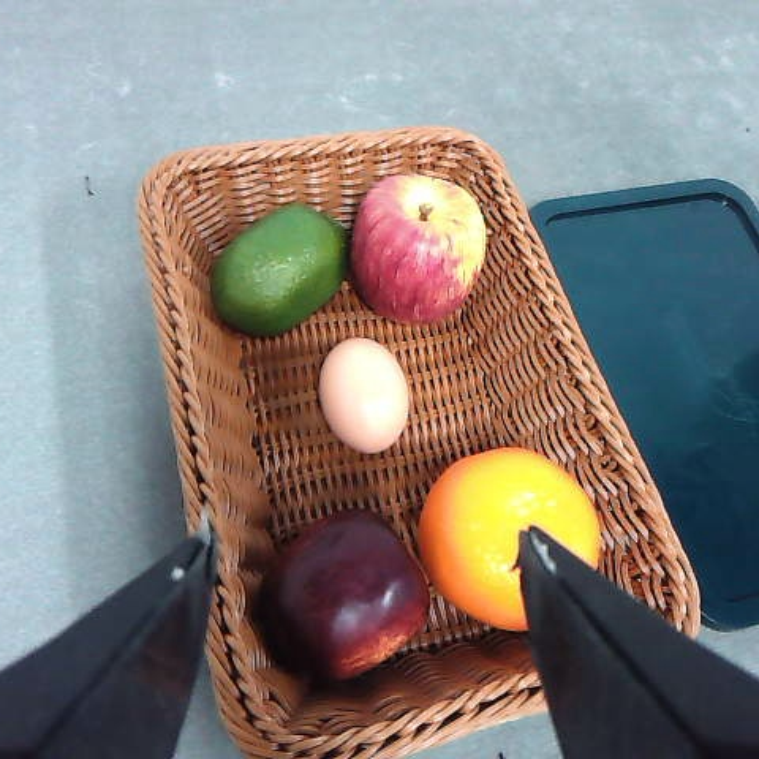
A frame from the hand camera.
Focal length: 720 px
The red-yellow apple seen at x=419, y=247 vs the egg: which one is larger in actual size?
the red-yellow apple
which direction does the red-yellow apple seen at x=419, y=247 need to be dragged to reach the green avocado, right or left?
left
Is the green avocado narrow enough for the robot's fingers, which open to 4 inches? (Y/N)
Y
In camera-relative terms, what left/right, up/down and forward/back movement carries the green avocado seen at x=279, y=268 to the position of the dark red apple seen at x=342, y=593?
right by 1.4 inches / down by 5.4 inches / back by 3.0 inches
